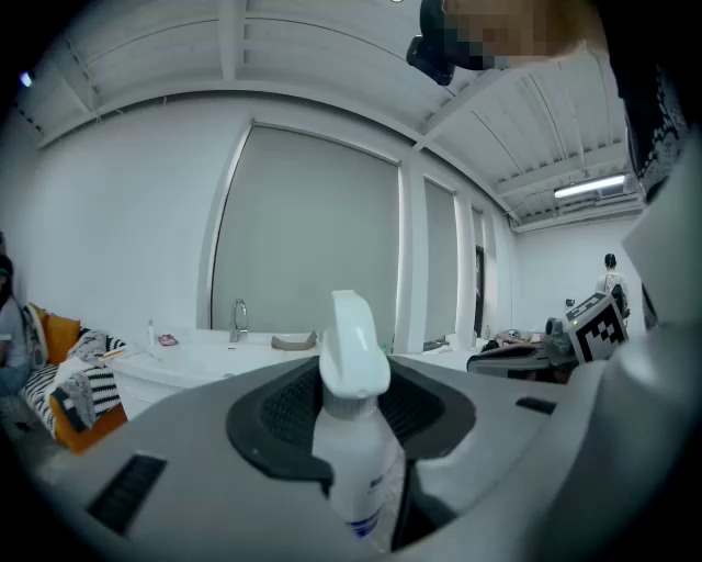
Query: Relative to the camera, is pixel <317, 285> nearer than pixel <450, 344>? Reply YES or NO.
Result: YES.
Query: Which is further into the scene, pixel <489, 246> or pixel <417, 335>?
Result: Pixel <489, 246> lies farther out.
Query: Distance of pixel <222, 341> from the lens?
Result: Pixel <222, 341> sits about 0.79m away.
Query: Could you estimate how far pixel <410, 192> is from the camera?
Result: Looks like 1.49m.
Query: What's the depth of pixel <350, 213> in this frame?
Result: Roughly 1.38m.
